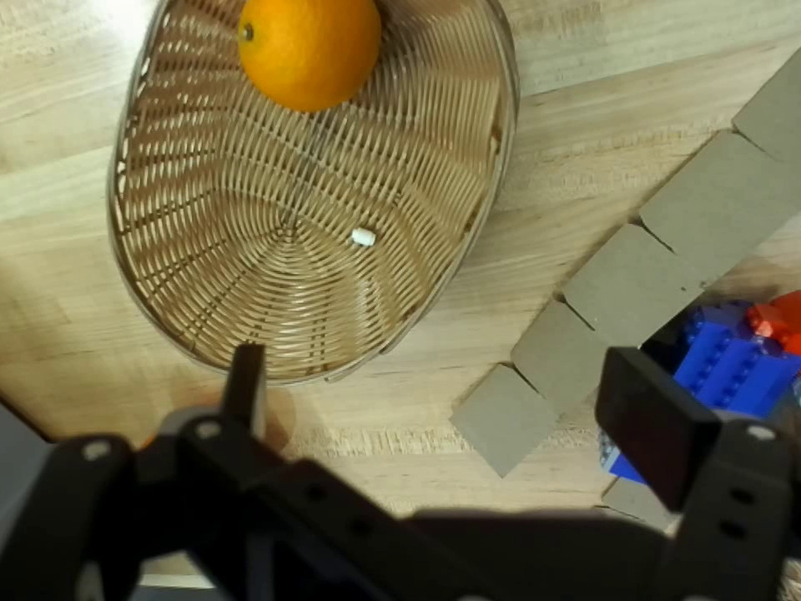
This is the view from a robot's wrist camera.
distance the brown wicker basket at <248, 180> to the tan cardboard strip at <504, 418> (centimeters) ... 19.3
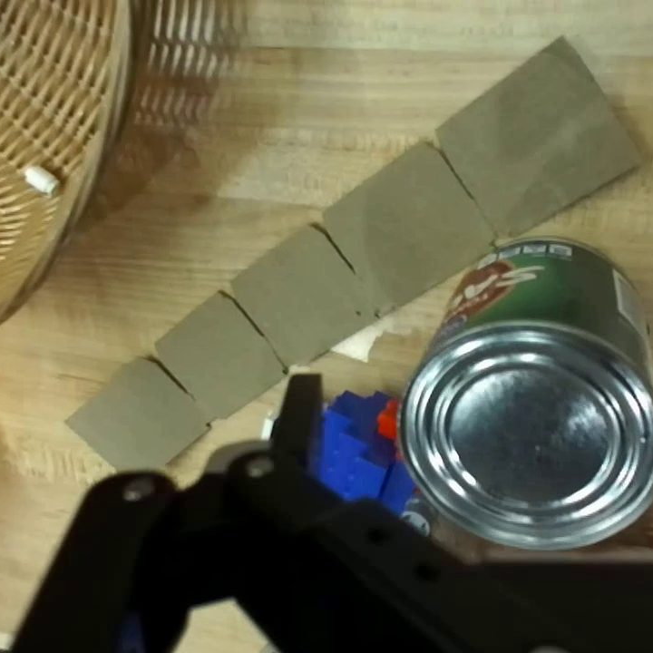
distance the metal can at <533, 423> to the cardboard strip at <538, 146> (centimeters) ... 9.1
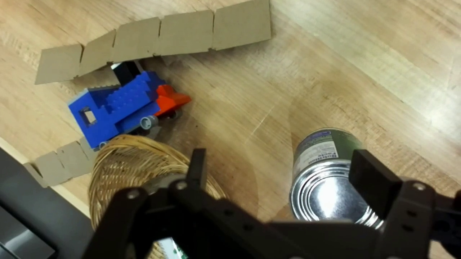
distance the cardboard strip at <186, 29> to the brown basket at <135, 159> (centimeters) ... 14.2
